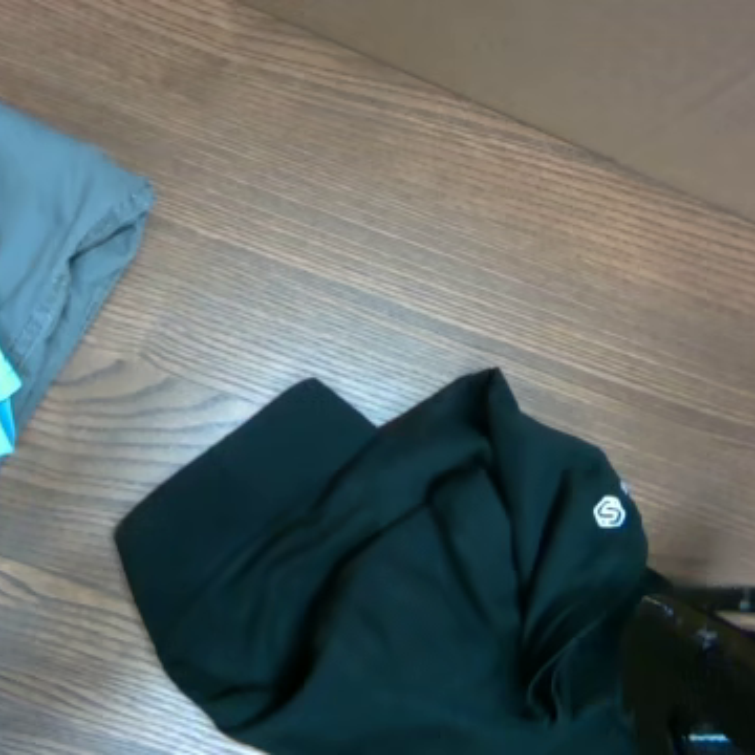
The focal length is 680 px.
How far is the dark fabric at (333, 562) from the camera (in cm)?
39.4
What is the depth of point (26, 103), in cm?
40.9
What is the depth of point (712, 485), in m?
0.463
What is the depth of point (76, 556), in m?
0.367
